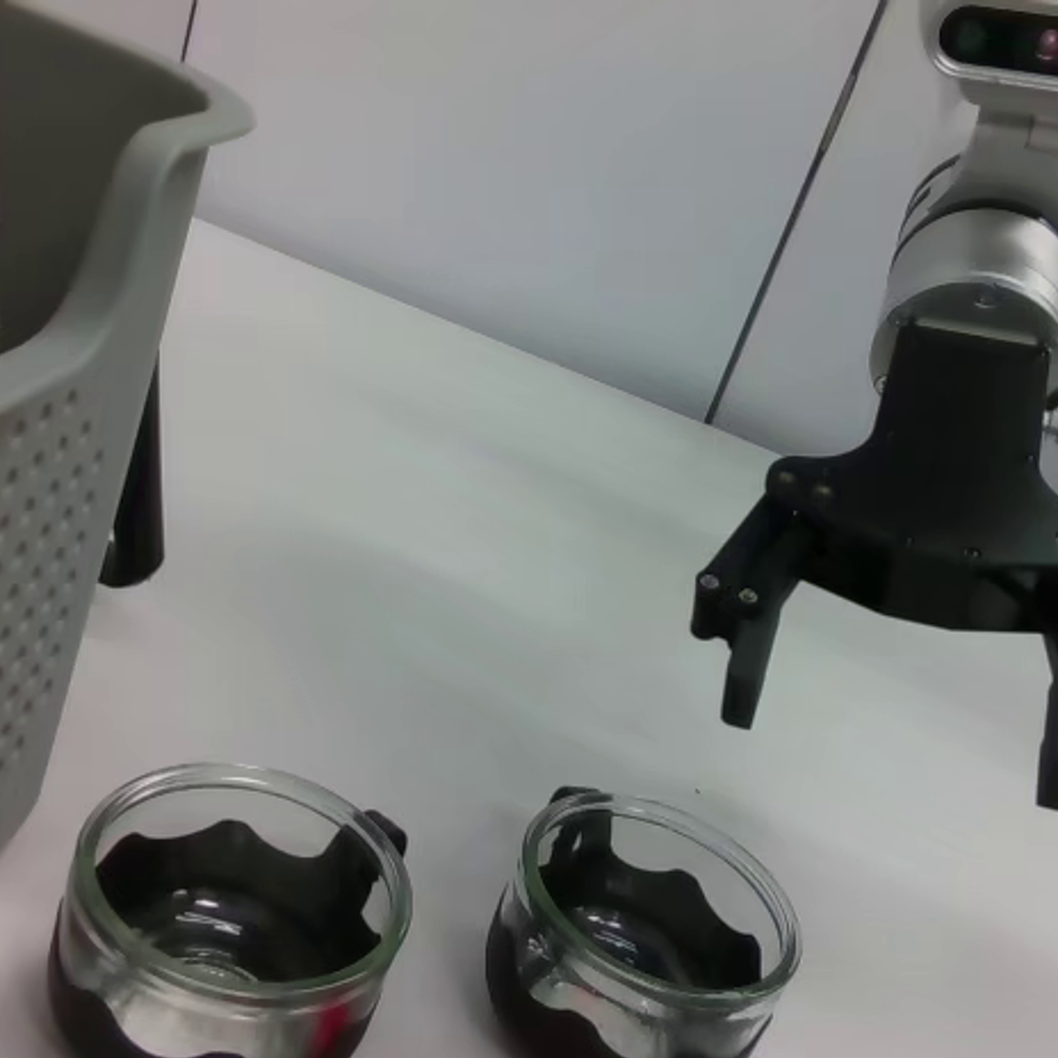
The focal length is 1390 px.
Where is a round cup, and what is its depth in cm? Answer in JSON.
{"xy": [238, 910], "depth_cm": 33.6}
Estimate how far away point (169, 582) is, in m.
0.49
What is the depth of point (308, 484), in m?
0.60
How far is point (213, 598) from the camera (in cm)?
49.0
